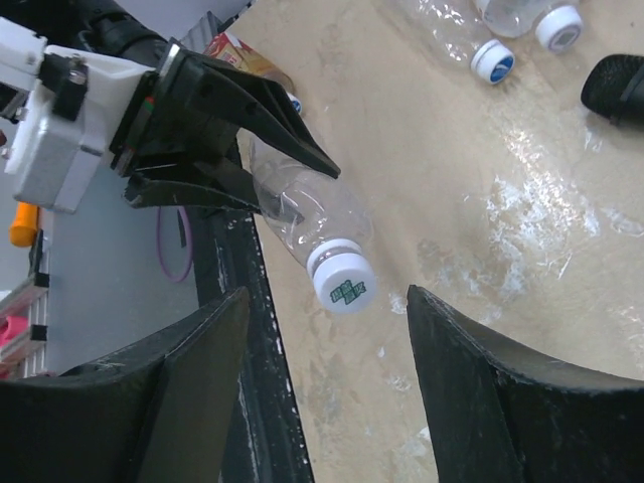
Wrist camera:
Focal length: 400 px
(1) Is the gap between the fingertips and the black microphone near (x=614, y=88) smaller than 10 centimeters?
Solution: no
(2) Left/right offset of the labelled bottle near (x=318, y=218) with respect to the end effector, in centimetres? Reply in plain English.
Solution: Should be 0.5 centimeters to the left.
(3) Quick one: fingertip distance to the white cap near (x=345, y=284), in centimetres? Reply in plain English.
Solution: approx 4.1 centimeters
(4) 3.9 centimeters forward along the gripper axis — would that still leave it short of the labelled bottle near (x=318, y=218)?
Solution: yes
